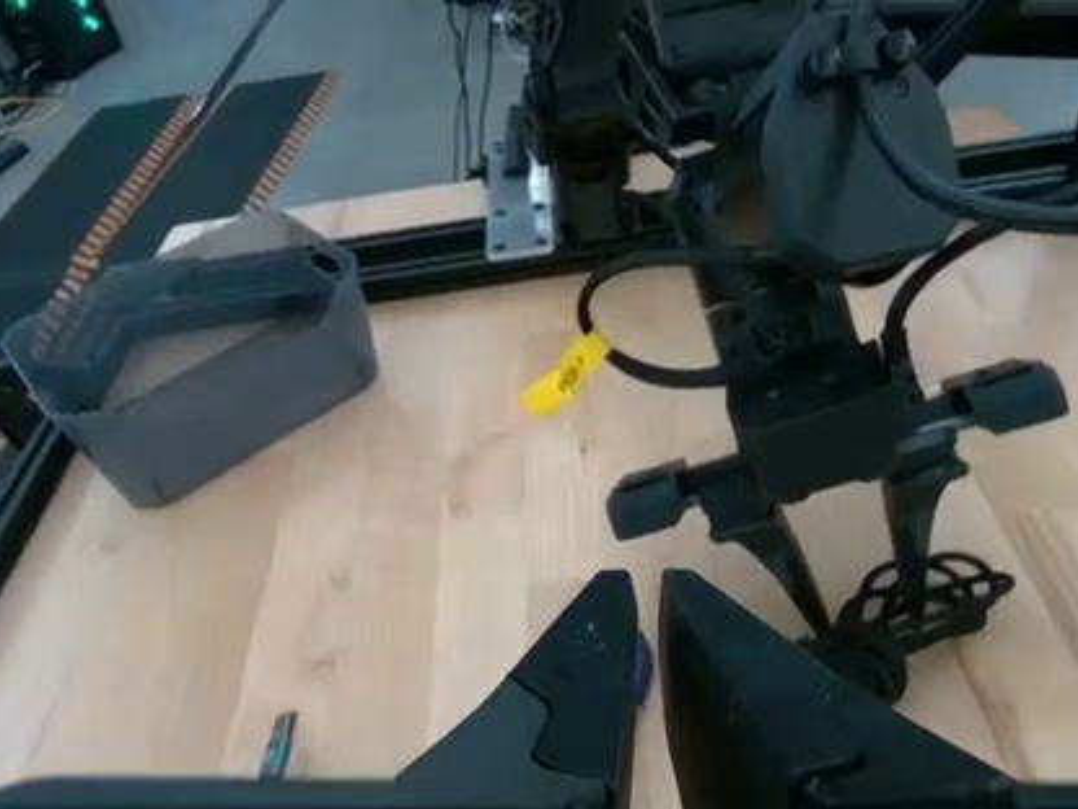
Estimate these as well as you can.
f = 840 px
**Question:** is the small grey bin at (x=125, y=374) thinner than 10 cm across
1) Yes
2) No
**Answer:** 2)

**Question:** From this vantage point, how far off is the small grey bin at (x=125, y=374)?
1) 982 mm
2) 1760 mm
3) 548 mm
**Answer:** 3)

